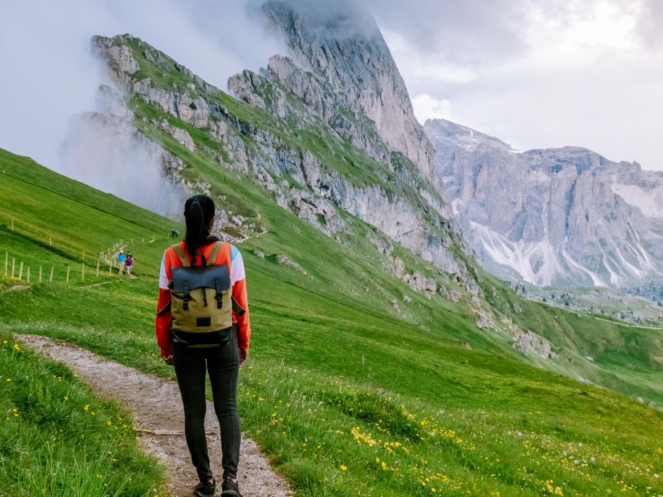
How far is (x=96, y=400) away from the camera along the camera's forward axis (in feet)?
37.1

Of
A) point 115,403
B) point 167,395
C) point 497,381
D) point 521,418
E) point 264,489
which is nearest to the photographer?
point 264,489

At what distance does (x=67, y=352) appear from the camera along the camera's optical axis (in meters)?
19.5

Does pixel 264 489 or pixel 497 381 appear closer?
pixel 264 489

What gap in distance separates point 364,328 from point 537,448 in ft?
150

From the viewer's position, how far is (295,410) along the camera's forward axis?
14.3 m

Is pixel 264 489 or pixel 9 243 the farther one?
pixel 9 243

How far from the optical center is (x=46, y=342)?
20.5 meters

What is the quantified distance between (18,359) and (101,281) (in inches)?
1713

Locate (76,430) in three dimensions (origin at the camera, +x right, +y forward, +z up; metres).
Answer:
(-4.35, 9.50, -3.10)

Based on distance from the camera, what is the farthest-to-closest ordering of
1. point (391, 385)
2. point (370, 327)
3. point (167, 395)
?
1. point (370, 327)
2. point (391, 385)
3. point (167, 395)

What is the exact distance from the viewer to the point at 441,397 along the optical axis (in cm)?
4243

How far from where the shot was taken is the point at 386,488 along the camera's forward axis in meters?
11.0

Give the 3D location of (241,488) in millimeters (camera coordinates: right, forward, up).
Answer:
(-1529, 9695, -3993)

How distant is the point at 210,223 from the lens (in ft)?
27.7

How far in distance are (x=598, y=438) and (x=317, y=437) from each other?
81.2ft

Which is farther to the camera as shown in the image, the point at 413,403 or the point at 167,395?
the point at 413,403

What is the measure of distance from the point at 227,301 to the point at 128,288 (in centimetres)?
4713

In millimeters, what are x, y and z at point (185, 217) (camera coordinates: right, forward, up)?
(-2058, 7831, 433)

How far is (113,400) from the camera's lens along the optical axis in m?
12.2

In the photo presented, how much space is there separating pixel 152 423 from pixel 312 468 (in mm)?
4285

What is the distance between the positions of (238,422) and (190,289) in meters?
2.33

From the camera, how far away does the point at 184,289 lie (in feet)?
26.6
